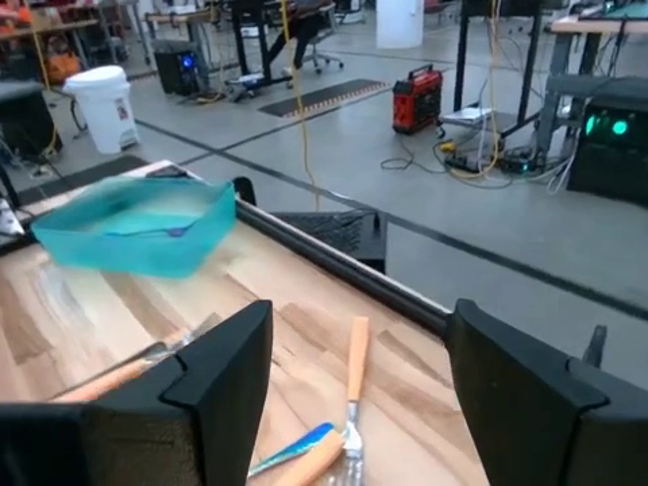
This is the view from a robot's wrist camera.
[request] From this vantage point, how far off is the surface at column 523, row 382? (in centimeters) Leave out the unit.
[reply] 7.1
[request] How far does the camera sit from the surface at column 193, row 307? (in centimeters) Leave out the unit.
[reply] 55.0
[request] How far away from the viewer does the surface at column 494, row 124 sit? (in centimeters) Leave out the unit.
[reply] 315.8
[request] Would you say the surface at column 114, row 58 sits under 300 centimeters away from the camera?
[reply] no
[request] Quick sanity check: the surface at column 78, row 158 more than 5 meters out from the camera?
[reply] no
